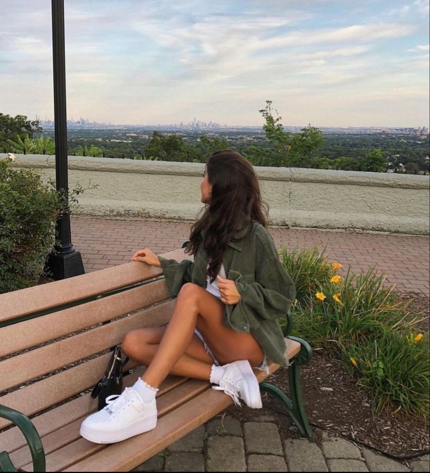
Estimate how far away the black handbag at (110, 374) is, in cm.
222.1
